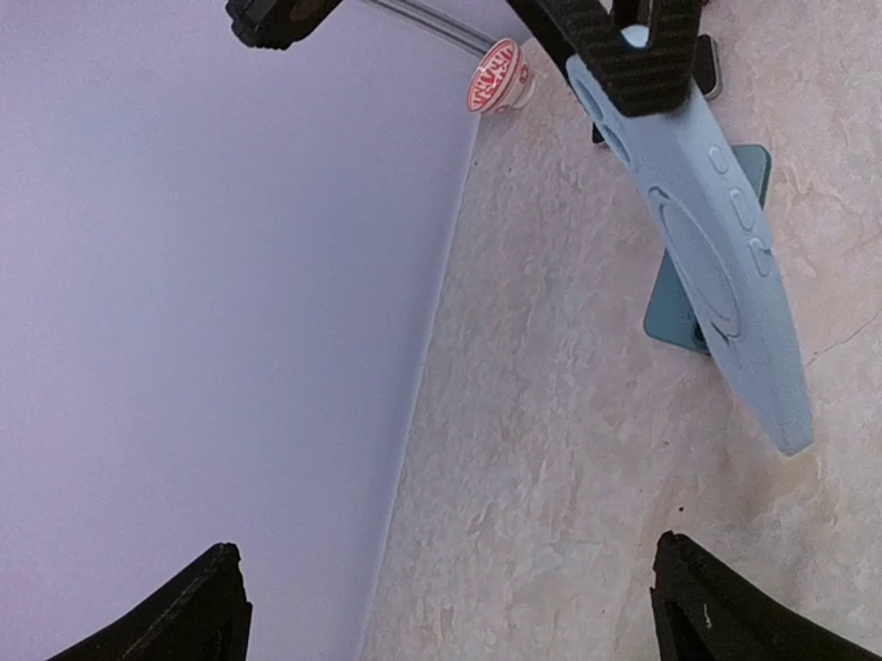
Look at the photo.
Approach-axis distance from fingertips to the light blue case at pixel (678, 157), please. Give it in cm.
4.3 centimetres more.
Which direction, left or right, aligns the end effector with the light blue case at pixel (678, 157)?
Right, judging by the image.
